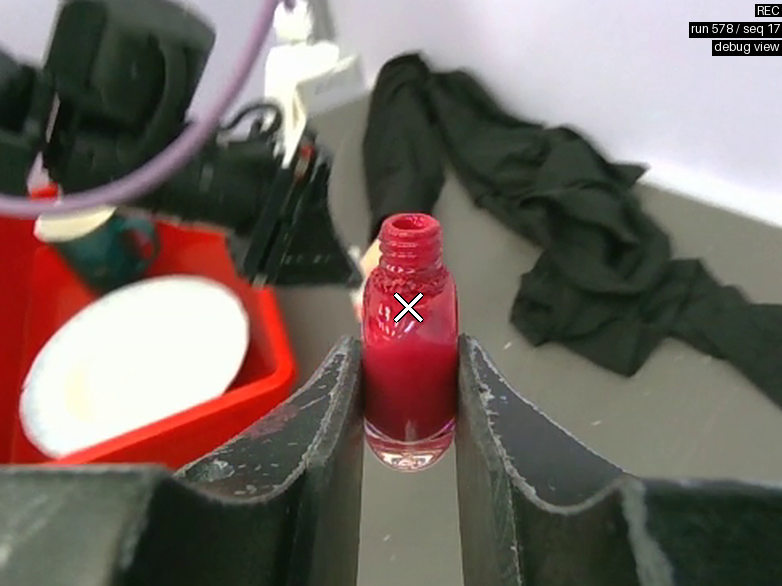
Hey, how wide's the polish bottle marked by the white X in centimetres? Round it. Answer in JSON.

{"value_cm": 2}

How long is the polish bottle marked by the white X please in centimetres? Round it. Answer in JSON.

{"value_cm": 6}

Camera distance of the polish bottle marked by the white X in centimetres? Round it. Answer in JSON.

{"value_cm": 12}

